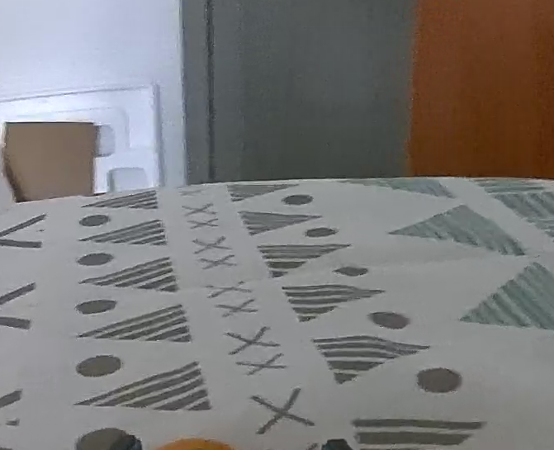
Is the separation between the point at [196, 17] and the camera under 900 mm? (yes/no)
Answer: no
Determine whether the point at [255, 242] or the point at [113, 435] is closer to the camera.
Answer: point at [113, 435]
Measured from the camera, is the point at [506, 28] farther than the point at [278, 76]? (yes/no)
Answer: no
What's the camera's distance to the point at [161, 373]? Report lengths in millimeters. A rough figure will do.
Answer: 232
